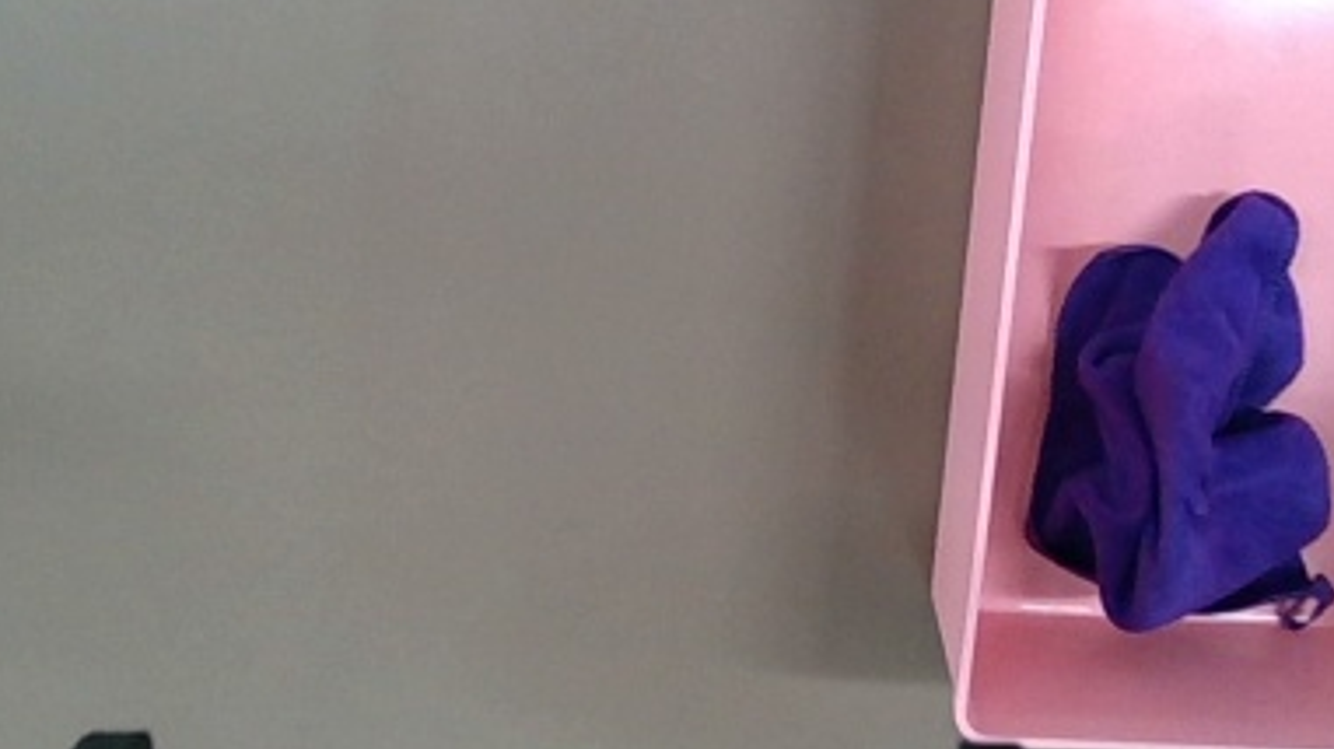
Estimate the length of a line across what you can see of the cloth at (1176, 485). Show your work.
Physical size ≈ 15.1 cm
Edge pixels: (1164, 251), (1184, 614)
Apparent size = √((1184 − 1164)² + (614 − 251)²) = 364 px
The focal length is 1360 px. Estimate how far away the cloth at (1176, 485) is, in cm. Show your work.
Distance from the camera = focal length × physical size / apparent size = 1360 × 15.1 / 364 = 56.4 cm
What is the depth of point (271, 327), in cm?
59.5
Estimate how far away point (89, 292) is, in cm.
59.2
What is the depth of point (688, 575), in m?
0.619
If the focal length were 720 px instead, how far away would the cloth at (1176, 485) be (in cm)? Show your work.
Distance from the camera = focal length × physical size / apparent size = 720 × 15.1 / 364 = 29.9 cm
